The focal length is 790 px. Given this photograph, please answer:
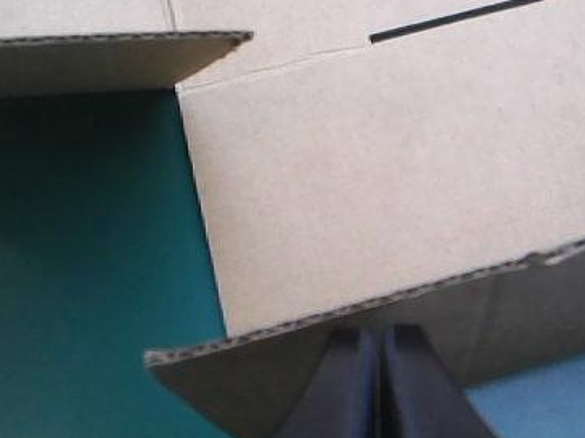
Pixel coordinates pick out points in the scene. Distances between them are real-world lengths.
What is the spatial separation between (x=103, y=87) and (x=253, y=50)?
0.149 feet

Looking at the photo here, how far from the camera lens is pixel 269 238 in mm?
229

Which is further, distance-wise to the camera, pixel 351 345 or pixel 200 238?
pixel 200 238

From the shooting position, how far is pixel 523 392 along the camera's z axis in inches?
8.31

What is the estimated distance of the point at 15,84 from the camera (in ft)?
0.712

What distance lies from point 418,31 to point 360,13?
19mm

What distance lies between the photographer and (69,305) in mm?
230

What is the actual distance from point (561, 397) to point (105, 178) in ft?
0.467

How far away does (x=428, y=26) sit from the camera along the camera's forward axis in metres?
0.241

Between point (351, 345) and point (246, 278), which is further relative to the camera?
point (246, 278)

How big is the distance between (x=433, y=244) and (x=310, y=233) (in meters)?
0.035

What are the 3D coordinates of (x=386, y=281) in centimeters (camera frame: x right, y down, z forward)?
(2.6, 1.8, 22.2)

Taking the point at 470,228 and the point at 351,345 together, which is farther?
the point at 470,228

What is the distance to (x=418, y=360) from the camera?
0.102 metres

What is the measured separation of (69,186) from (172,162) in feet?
0.098

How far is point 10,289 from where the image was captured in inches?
9.15

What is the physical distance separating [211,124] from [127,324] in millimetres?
62

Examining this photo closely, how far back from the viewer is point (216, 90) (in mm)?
242

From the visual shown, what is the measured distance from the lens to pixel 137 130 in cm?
24.1

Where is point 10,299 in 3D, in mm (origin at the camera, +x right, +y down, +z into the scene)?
(-77, 22, 232)

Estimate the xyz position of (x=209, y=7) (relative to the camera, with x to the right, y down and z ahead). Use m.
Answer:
(-0.026, -0.067, 0.250)
